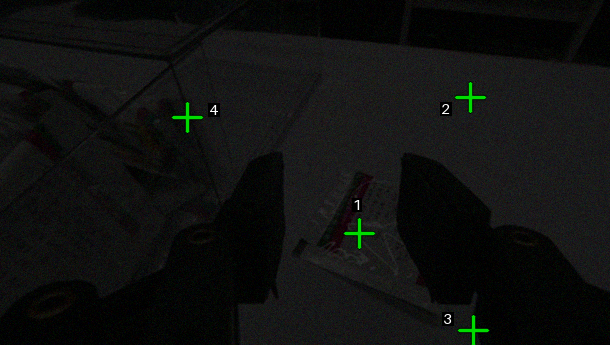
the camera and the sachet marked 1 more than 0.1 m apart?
yes

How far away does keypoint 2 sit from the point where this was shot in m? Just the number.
0.300

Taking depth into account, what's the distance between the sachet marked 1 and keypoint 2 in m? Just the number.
0.184

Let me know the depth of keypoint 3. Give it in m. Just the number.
0.159

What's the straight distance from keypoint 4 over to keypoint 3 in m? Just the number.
0.167

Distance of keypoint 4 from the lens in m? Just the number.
0.154

